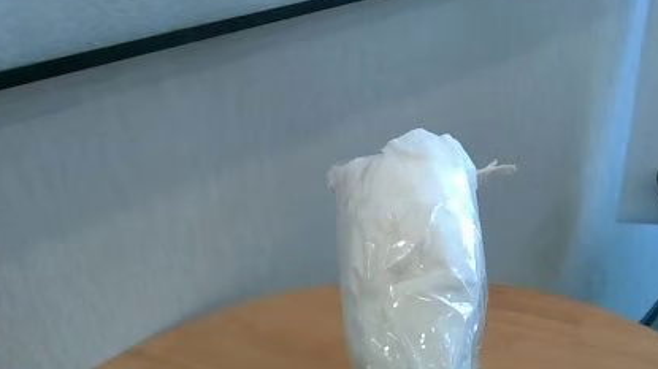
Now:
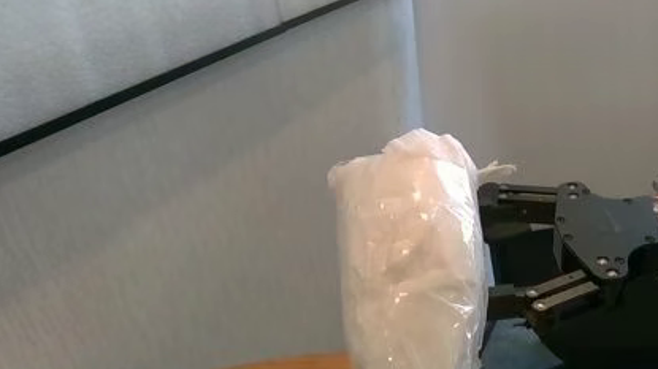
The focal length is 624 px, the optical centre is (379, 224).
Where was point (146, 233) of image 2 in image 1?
[355, 133]
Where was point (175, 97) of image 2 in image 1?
[409, 6]
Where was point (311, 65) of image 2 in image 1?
[539, 3]
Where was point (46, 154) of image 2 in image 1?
[290, 35]
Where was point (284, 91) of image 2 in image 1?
[508, 23]
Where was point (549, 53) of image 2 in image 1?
out of view
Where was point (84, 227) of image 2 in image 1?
[306, 112]
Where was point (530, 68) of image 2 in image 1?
out of view
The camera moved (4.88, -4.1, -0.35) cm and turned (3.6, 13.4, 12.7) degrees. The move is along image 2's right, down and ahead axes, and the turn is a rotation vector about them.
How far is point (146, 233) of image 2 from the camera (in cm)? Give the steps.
Same point in image 1: (355, 133)
Lens distortion: small
Corrected for the turn = (355, 133) rotated by (-3.6, -13.4, -12.7) degrees = (191, 194)
Disparity in x = 191 - 146 = 45 px
Pixels from centre = 191 - 379 = -188 px
Depth = (focal length * move right - pixels from centre * move ahead) / disparity = (624 * 4.88 - (-188) * (-0.35)) / 45 = (3045.12 - 65.8) / 45 = 2979.32 / 45 = 66.2 cm
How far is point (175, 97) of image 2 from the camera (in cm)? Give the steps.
Same point in image 1: (409, 6)
Lens distortion: small
Corrected for the turn = (409, 6) rotated by (-3.6, -13.4, -12.7) degrees = (219, 59)
Disparity in x = 219 - 175 = 44 px
Pixels from centre = 219 - 379 = -160 px
Depth = (focal length * move right - pixels from centre * move ahead) / disparity = (624 * 4.88 - (-160) * (-0.35)) / 44 = (3045.12 - 56) / 44 = 2989.12 / 44 = 67.9 cm
